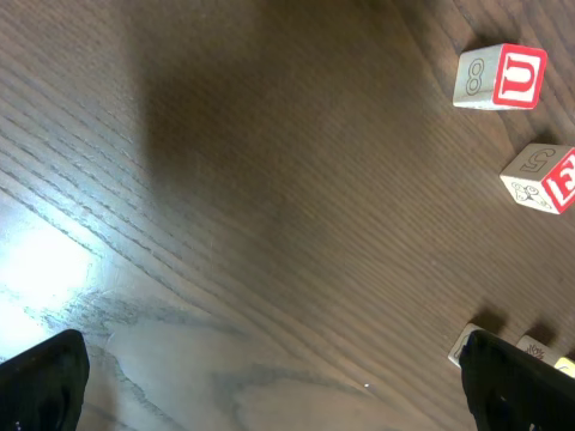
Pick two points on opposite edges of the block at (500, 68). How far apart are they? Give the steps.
Actual size ≈ 3.2 cm
Edges: (497, 109), (503, 45)
Apparent size = √((503 - 497)² + (109 - 45)²) = 64 px
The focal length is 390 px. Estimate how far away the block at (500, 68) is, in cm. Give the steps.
Distance = focal length · actual size / apparent size = 390 · 3.2 / 64 = 19.5 cm
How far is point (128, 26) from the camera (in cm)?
17.8
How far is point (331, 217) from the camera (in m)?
0.23
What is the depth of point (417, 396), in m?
0.28
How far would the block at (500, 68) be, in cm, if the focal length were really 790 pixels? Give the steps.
Distance = focal length · actual size / apparent size = 790 · 3.2 / 64 = 39.5 cm
